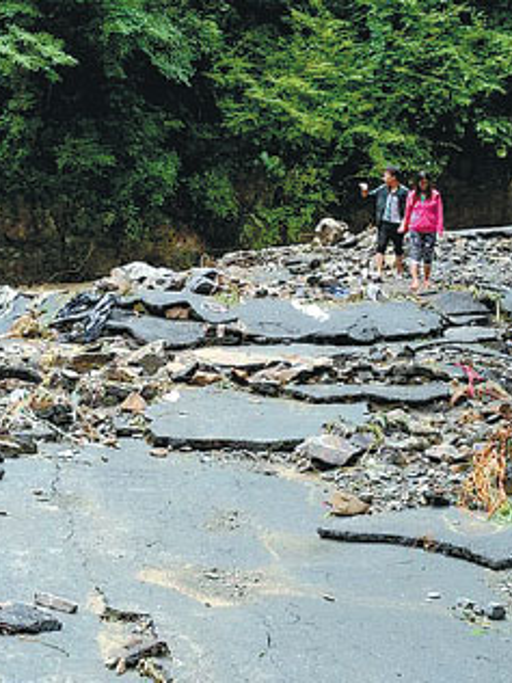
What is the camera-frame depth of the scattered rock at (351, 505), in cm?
459.0
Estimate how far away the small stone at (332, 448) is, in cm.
552.0
